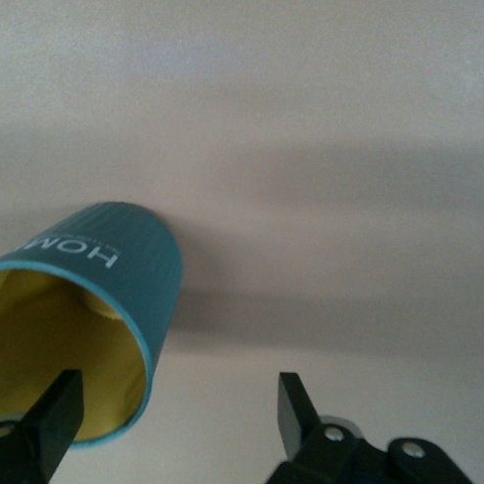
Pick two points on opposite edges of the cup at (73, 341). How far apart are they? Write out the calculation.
True size: about 8.0 cm
Opposite edges: (20, 246), (123, 431)
Size in pixels = sqrt((123 - 20)^2 + (431 - 246)^2) = 212 px
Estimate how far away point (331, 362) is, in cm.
24.1
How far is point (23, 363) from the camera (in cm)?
18.2
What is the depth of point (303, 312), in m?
0.230
